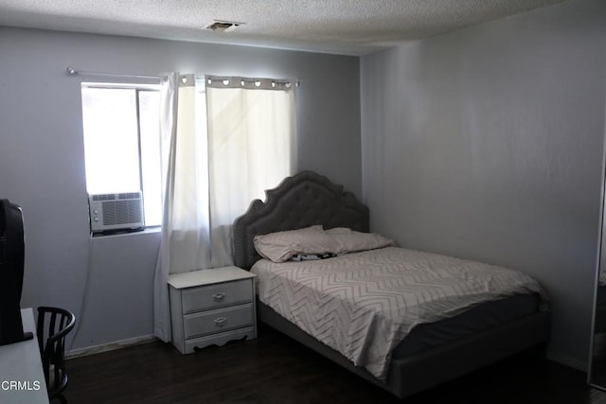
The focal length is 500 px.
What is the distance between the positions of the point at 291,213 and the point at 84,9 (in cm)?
223

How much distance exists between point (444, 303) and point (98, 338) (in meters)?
2.54

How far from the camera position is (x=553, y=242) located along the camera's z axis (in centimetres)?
333

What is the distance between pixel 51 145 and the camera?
3514 mm

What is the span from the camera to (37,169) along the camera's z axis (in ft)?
11.4

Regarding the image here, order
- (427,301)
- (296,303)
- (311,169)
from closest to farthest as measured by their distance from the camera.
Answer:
(427,301), (296,303), (311,169)

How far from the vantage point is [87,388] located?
315 centimetres

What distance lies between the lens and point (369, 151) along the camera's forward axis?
15.9ft

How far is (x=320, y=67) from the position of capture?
464 centimetres

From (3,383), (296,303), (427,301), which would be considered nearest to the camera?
(3,383)

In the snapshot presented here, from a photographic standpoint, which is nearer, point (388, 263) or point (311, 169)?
point (388, 263)

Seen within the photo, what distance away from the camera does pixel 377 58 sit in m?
4.66

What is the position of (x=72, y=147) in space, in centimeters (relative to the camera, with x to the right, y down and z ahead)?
(-164, -39, 358)

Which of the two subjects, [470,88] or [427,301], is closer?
[427,301]

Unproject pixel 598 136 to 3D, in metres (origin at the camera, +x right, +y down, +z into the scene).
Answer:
(1.80, -0.40, 3.05)

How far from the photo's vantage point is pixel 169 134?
12.6ft

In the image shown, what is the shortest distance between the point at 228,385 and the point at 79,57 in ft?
8.20

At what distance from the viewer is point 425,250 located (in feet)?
14.1

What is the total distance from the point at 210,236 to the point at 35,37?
1905mm

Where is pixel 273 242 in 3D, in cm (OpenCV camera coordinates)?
(-24, 33, 411)

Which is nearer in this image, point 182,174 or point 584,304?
point 584,304

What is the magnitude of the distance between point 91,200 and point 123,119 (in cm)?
70

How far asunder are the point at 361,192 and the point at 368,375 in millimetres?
2402
